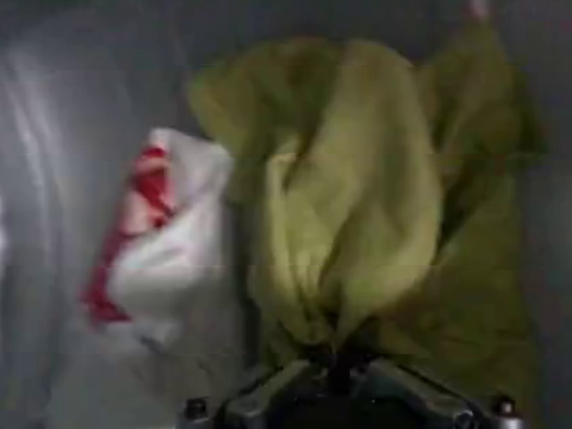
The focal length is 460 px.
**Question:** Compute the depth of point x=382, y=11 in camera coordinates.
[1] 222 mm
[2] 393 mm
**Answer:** [1] 222 mm

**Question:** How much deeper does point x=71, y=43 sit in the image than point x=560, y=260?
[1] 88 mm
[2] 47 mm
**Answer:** [1] 88 mm

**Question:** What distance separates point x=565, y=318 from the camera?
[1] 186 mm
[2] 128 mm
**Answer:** [1] 186 mm

